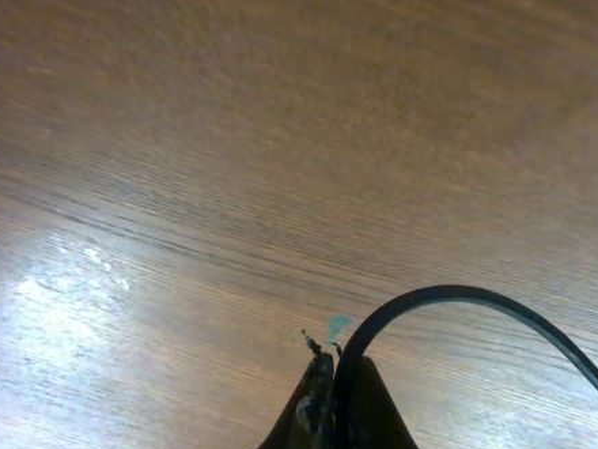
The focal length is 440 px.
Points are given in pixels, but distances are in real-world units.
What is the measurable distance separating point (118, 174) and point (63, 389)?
0.557 feet

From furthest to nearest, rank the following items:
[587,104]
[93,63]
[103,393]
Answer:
[103,393]
[93,63]
[587,104]

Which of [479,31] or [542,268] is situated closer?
[479,31]

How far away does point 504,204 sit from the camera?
0.223 m

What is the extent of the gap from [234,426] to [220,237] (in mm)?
138

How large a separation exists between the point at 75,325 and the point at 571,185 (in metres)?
0.315

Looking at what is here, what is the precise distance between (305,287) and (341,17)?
0.488ft

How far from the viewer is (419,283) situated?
0.811 ft

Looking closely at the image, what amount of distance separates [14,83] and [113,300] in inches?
5.37

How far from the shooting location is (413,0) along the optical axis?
0.204m

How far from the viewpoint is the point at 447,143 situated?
0.220 m

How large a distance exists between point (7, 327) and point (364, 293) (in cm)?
24.5

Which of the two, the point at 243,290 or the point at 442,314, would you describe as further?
the point at 243,290

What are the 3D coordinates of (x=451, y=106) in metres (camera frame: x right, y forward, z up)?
(0.077, 0.214, 0.059)

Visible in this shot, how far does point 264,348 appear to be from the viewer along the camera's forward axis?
11.18 inches

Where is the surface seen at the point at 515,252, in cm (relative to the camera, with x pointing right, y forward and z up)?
(11.9, 22.9, -1.5)

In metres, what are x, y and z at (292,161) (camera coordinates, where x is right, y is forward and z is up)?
(-0.003, 0.241, 0.034)

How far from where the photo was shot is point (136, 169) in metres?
0.263

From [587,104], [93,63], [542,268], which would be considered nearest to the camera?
[587,104]

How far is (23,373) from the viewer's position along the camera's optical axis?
33.2 cm

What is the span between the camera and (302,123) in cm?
23.4

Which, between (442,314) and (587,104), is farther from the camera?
(442,314)

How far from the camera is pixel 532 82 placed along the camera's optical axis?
202mm
